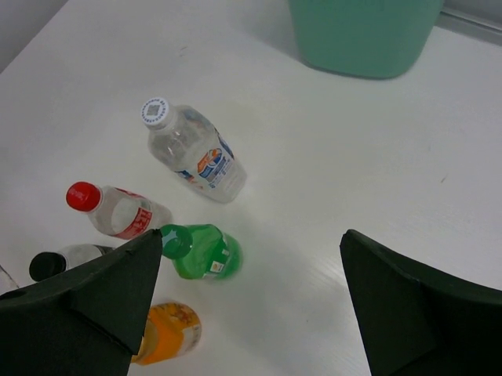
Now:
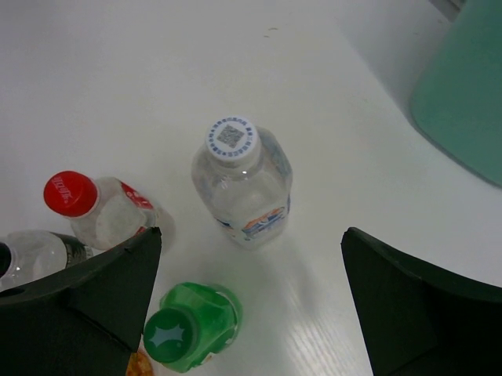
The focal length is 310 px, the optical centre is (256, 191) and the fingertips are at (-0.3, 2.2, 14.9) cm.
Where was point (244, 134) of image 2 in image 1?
[160, 105]
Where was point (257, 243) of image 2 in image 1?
[227, 192]
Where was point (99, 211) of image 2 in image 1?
[105, 204]
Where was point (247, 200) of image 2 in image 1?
[189, 149]
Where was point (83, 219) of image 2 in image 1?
[95, 212]
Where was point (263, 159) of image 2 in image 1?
[185, 119]
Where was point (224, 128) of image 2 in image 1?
[148, 107]
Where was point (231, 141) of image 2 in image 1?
[155, 112]
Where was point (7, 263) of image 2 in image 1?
[64, 266]
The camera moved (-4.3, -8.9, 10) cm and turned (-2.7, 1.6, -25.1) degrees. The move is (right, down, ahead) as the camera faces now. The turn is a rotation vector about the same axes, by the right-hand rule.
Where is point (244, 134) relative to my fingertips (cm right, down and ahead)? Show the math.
Same point in image 1: (160, 105)
Lens distortion: small
Without the rotation = (160, 105) rotated by (2.7, -1.6, 25.1) degrees = (199, 53)
Shift in y = 53 − 134 = -81 px
Pixels from centre = 53 − 191 = -138 px
Depth = (focal length × move down − pixels from centre × move ahead) ÷ shift = (310 × (-8.9) − (-138) × 10) ÷ (-81) = (-2759 − (-1380)) ÷ (-81) = -1379 ÷ (-81) = 17.0 cm
Right of the camera = (x − centre x) × depth ÷ focal length = (244 − 256) × 17.0 ÷ 310 = -0.7 cm
Down from the camera = (y − centre y) × depth ÷ focal length = (134 − 191) × 17.0 ÷ 310 = -3.1 cm
From the fingertips = (right, down, depth) − fingertips = (-0.7, -3.1, 17.0) − (-0.3, 2.2, 14.9) = (-0.4, -5.3, 2.1) cm
Would closing now pinch that exact spot? no
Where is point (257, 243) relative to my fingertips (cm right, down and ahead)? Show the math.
Same point in image 1: (227, 192)
Lens distortion: small
Without the rotation = (227, 192) rotated by (2.7, -1.6, 25.1) degrees = (224, 163)
Shift in y = 163 − 243 = -80 px
Pixels from centre = 163 − 191 = -28 px
Depth = (focal length × move down − pixels from centre × move ahead) ÷ shift = (310 × (-8.9) − (-28) × 10) ÷ (-80) = (-2759 − (-280)) ÷ (-80) = -2479 ÷ (-80) = 31.0 cm
Right of the camera = (x − centre x) × depth ÷ focal length = (257 − 256) × 31.0 ÷ 310 = 0.1 cm
Down from the camera = (y − centre y) × depth ÷ focal length = (243 − 191) × 31.0 ÷ 310 = 5.2 cm
From the fingertips = (right, down, depth) − fingertips = (0.1, 5.2, 31.0) − (-0.3, 2.2, 14.9) = (0.4, 3.0, 16.1) cm
Would closing now pinch that exact spot? no
